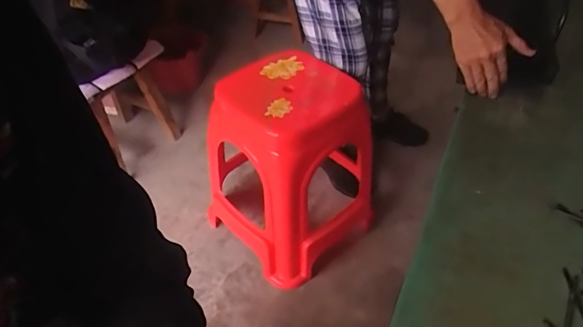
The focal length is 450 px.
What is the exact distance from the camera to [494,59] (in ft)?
2.328

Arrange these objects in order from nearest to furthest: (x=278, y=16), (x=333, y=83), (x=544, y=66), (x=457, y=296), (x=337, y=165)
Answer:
(x=457, y=296)
(x=544, y=66)
(x=333, y=83)
(x=337, y=165)
(x=278, y=16)

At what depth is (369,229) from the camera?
1296 mm

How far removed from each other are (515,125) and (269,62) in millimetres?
606

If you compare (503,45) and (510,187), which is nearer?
(510,187)

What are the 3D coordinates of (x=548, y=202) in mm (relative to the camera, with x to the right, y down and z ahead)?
(350, 53, 606)

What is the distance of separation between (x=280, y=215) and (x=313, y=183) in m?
0.395

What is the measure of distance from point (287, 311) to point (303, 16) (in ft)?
2.420

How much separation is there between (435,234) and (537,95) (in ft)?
1.213

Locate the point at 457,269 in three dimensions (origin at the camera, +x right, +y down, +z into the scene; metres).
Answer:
(0.195, 0.125, 0.525)

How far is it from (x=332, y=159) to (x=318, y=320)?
510 mm

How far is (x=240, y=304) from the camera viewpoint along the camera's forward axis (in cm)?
115.5

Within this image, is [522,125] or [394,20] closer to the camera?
[522,125]

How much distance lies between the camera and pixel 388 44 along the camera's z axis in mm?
1308

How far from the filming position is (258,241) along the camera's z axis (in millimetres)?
1136

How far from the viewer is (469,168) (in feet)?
2.223

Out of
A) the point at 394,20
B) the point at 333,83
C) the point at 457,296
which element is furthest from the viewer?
the point at 394,20

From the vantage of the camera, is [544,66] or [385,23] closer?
[544,66]

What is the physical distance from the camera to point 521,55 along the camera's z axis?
0.718 meters

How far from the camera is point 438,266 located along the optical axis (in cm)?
52.5

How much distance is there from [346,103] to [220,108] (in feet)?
0.989

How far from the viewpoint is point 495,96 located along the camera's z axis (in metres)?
0.793

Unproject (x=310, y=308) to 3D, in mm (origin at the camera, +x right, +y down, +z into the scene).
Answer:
(47, 365, 1122)
